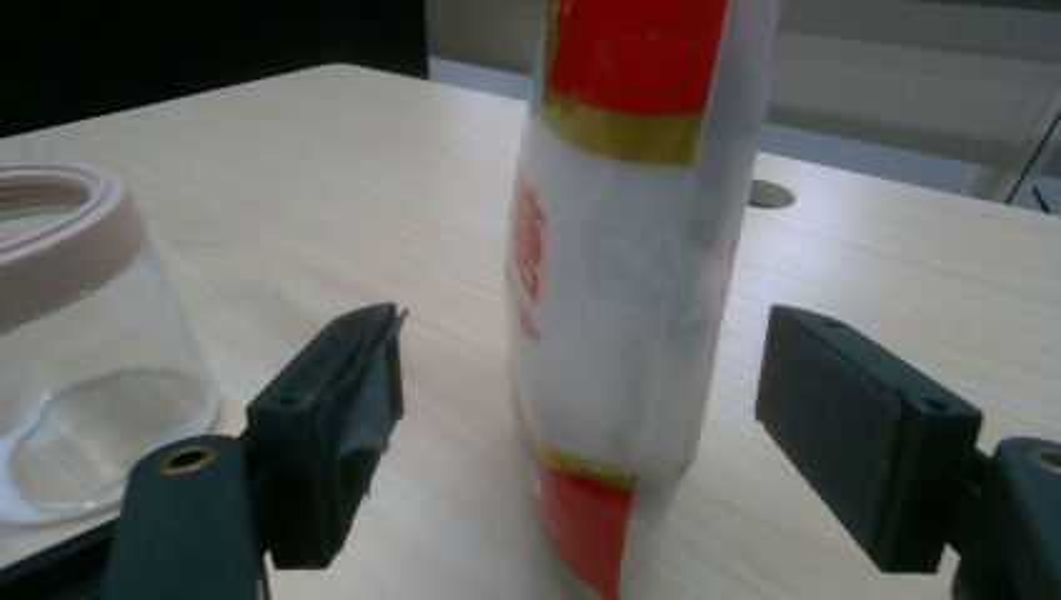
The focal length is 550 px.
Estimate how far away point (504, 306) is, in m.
0.27
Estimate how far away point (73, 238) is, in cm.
14.3
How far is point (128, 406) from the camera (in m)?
0.17
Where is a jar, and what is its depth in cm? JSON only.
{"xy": [108, 391], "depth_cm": 16.4}
